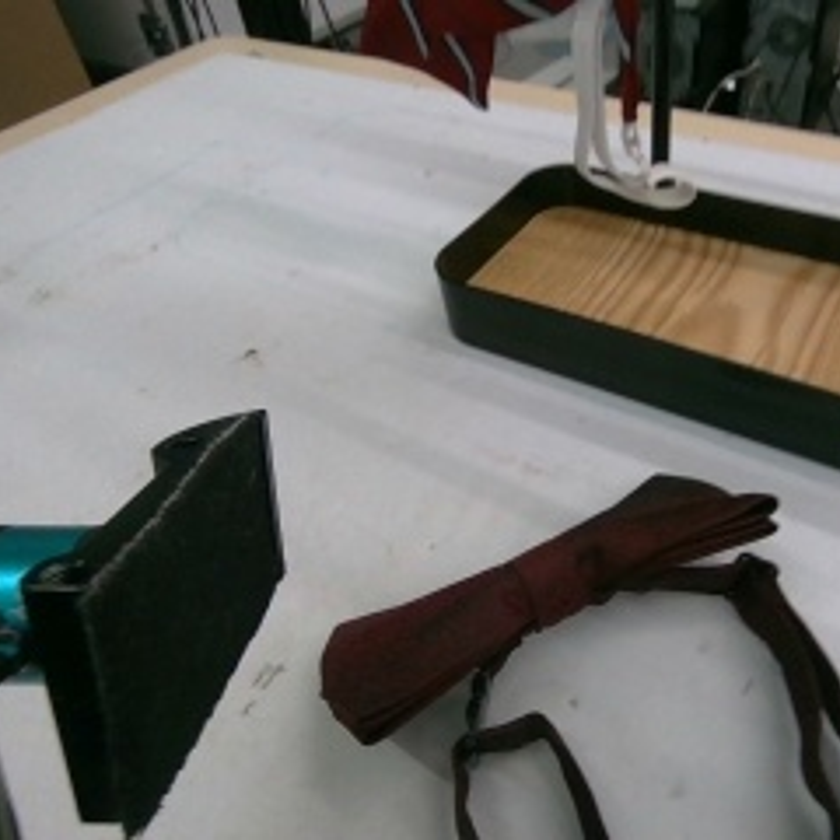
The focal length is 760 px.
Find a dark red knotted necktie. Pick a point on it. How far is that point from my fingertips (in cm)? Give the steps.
Where the fingertips would meet: pixel (567, 463), depth: about 11.2 cm
Dark red knotted necktie: pixel (400, 652), depth: about 17.1 cm
Forward = object depth - fingertip depth = 17.1 - 11.2 = 5.9 cm
Right of the fingertips: about -3.3 cm
Down from the fingertips: about 4.6 cm
Distance = sqrt(forward^2 + right^2 + down^2) = sqrt(5.9^2 + (-3.3)^2 + 4.6^2) = 8.2 cm
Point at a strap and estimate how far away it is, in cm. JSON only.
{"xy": [740, 582], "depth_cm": 20.1}
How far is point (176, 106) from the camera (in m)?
0.51
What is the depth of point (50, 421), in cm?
29.1
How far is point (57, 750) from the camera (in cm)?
19.8
